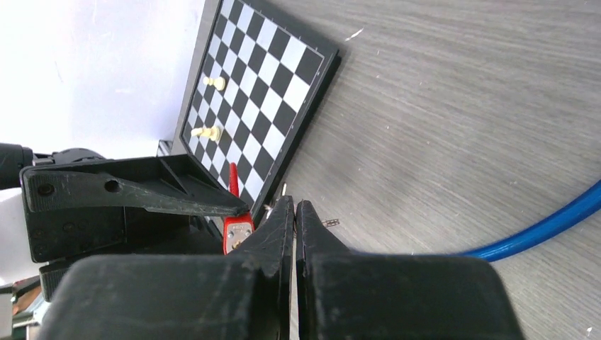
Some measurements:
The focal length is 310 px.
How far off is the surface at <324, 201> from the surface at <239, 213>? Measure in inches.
7.3 inches
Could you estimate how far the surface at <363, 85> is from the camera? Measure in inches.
12.7 inches
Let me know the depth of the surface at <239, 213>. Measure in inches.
7.5 inches
